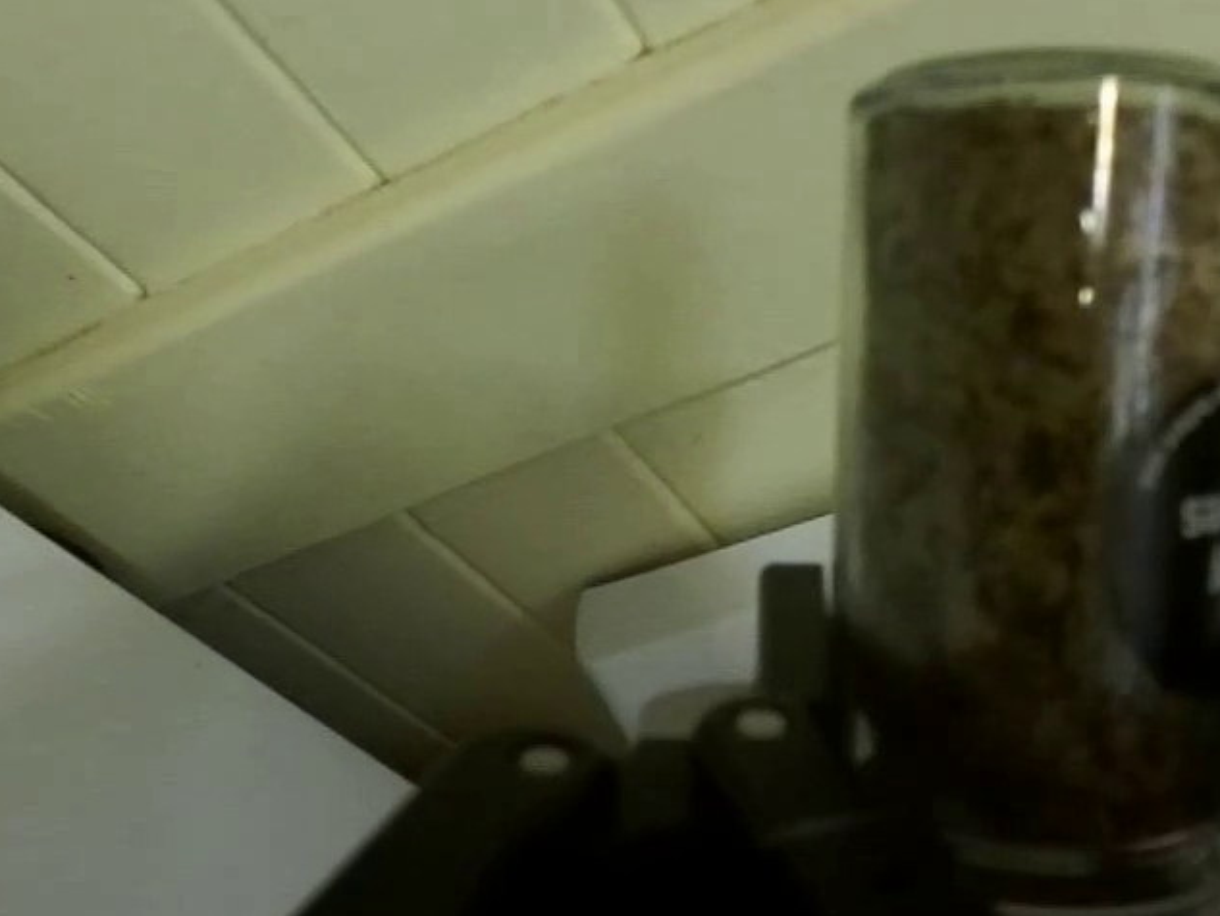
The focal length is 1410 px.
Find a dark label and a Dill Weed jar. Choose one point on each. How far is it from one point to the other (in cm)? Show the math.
Dark label: at (1182, 519), depth ≈ 13.4 cm
Dill Weed jar: at (1062, 168), depth ≈ 12.8 cm
Difference in the image plane ≈ 3.4 cm
Depth difference = 13.4 - 12.8 = 0.6 cm
Distance = sqrt(difference in the image plane^2 + depth difference^2) = sqrt(3.4^2 + 0.6^2) = 3.5 cm
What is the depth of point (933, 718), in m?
0.14
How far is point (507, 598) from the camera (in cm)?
52.3
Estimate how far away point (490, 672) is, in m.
0.56
